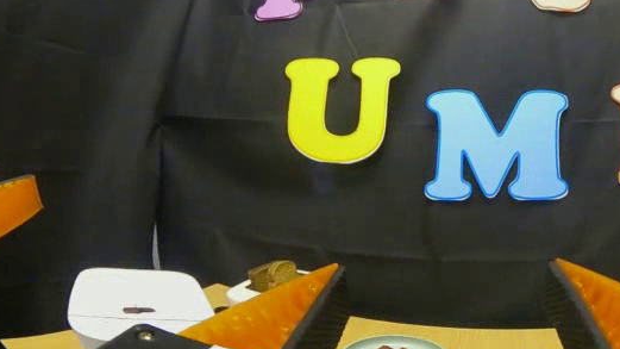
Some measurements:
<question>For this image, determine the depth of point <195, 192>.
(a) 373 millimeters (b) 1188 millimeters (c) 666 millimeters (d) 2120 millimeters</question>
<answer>b</answer>
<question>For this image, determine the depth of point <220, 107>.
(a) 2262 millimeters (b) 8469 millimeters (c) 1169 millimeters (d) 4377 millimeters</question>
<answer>c</answer>
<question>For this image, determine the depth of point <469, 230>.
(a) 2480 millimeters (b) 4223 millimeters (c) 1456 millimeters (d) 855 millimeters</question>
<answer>d</answer>
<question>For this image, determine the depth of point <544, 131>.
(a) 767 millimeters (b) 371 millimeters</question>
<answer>a</answer>
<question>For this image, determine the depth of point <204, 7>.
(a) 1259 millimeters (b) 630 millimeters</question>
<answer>a</answer>
